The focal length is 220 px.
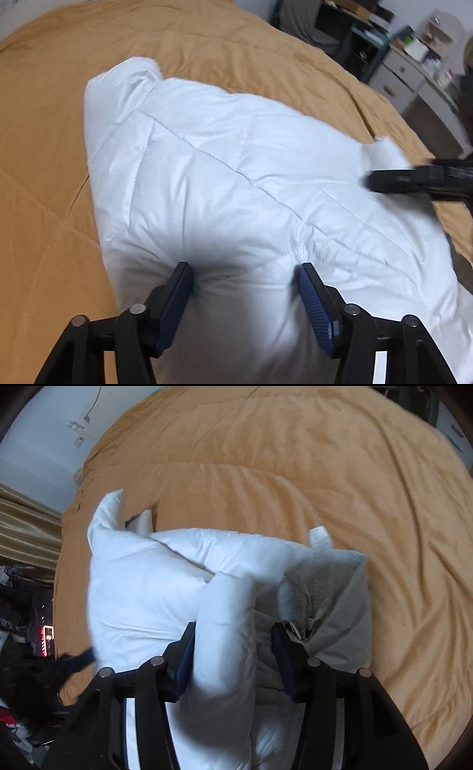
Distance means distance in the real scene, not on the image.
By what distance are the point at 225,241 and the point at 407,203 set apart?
0.169 m

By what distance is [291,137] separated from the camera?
171 mm

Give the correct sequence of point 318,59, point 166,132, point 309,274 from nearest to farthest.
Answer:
point 309,274
point 166,132
point 318,59

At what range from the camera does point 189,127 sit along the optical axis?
0.503ft

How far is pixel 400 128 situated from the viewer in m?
0.399

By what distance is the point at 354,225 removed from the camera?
5.21 inches

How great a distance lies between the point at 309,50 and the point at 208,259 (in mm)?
703

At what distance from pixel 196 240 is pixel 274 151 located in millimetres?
87

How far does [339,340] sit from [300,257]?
0.064 metres

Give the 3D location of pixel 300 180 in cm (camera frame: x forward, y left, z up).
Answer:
(14.9, -4.5, 0.8)

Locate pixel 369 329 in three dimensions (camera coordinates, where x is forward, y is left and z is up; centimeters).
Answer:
(5.2, -4.5, -4.6)

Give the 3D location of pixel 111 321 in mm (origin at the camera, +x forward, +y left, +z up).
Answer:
(66, 52, -51)

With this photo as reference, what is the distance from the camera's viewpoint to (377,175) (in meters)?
0.163

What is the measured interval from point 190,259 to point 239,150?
8.1cm

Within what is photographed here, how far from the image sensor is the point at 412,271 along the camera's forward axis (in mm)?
120

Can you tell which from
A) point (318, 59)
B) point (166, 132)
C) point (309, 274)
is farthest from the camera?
point (318, 59)

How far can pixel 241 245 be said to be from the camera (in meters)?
0.115

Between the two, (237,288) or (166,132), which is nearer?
(237,288)

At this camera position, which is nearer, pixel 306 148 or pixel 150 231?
pixel 150 231

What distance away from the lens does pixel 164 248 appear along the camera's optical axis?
0.367ft

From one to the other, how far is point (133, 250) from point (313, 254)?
10.5 cm

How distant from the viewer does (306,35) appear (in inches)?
43.54
